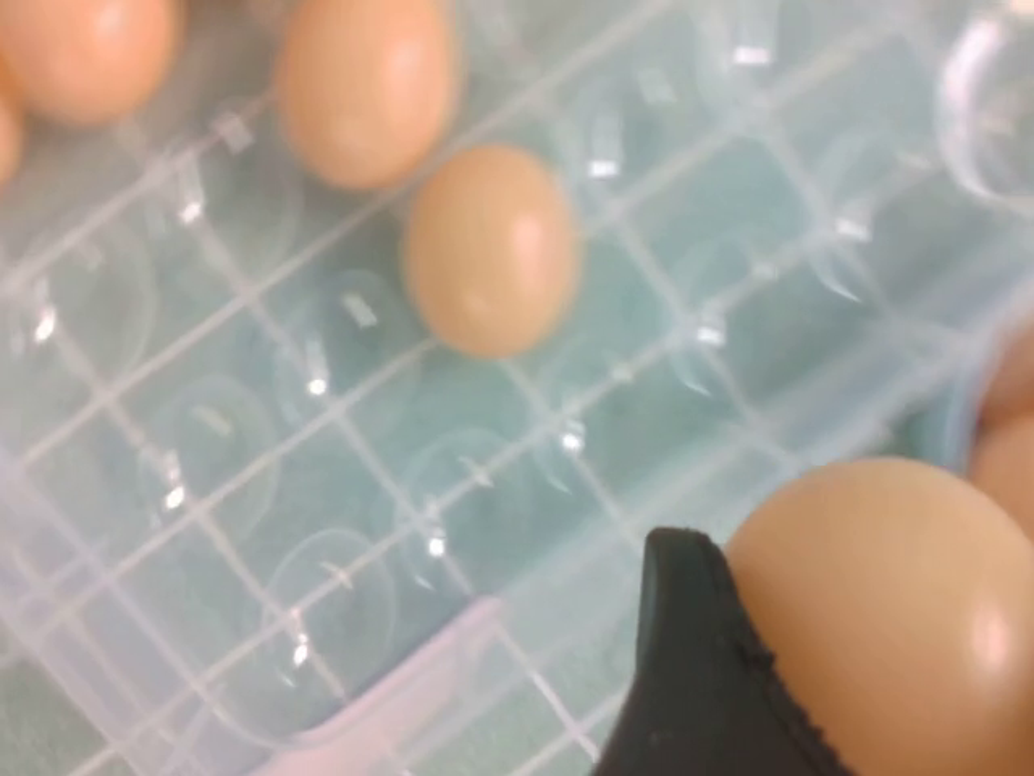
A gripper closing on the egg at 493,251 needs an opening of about 4.5cm.
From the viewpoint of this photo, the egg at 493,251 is 22.9cm away.
